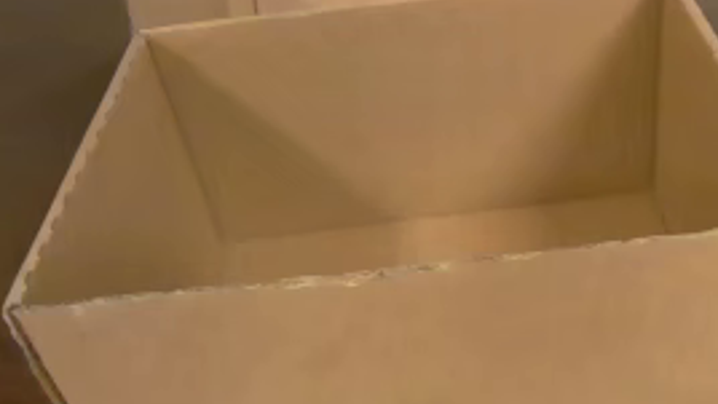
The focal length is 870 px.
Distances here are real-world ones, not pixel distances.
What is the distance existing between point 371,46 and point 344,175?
6.0cm

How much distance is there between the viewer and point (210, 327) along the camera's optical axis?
0.726 feet

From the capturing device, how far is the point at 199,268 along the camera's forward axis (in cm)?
35.1

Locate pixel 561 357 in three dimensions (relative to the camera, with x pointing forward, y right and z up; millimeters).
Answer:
(225, 54, -41)

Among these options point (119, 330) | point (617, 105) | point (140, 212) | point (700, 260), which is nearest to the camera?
point (700, 260)

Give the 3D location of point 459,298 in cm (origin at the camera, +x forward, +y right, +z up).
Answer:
(21.2, 2.5, -2.3)

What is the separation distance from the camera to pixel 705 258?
0.659 ft

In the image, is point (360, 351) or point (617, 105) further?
point (617, 105)

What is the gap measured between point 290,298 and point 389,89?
13.5 cm

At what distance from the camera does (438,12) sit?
307 mm

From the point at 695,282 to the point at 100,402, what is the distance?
0.16 m

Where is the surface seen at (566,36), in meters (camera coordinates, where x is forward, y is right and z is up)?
(0.308, 0.076, 0.060)

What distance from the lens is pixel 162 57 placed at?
0.33 meters

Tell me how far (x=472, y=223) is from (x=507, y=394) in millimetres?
132

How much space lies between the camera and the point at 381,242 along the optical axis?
363 mm

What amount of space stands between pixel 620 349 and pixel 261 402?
0.10 metres

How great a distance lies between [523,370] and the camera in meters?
0.23

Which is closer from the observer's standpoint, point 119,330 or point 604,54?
point 119,330

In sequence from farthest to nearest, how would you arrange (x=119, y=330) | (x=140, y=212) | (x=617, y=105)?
(x=617, y=105) → (x=140, y=212) → (x=119, y=330)

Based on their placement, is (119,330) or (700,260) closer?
(700,260)

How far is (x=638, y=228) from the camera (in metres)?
0.34

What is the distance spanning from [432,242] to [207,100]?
10.4 cm

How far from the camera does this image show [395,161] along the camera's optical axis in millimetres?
350
